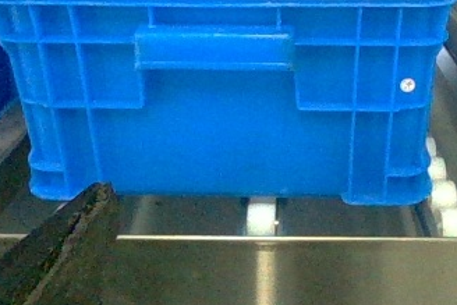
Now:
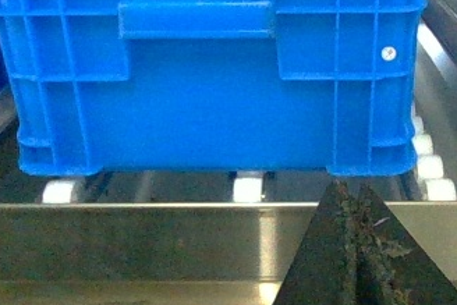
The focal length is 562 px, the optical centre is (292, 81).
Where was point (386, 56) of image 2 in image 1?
[405, 88]
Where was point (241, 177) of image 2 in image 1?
[254, 203]
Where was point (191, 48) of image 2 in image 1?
[207, 77]
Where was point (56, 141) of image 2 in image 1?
[68, 166]
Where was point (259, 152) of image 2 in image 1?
[274, 180]
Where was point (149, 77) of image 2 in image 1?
[164, 104]
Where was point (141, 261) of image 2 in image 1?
[154, 291]
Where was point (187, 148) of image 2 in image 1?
[200, 174]
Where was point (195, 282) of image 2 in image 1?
out of view
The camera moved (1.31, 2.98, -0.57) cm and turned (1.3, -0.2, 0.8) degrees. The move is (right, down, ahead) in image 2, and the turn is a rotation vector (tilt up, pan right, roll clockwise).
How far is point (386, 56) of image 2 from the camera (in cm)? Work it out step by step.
In image 1: (405, 88)
Lens distortion: small
Corrected for the turn = (405, 88) rotated by (-1.3, 0.2, -0.8) degrees = (407, 99)
Parallax in y = 99 - 56 = 43 px
Pixels from centre = 99 - 81 = 18 px
Depth = (focal length * move down - pixels from centre * move ahead) / parallax = (562 * 2.98 - 18 * (-0.57)) / 43 = (1674.76 - (-10.26)) / 43 = 1685.02 / 43 = 39.2 cm
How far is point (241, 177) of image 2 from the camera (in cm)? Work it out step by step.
In image 1: (254, 203)
Lens distortion: small
Corrected for the turn = (254, 203) rotated by (-1.3, 0.2, -0.8) degrees = (258, 217)
Parallax in y = 217 - 177 = 40 px
Pixels from centre = 217 - 81 = 136 px
Depth = (focal length * move down - pixels from centre * move ahead) / parallax = (562 * 2.98 - 136 * (-0.57)) / 40 = (1674.76 - (-77.52)) / 40 = 1752.28 / 40 = 43.8 cm
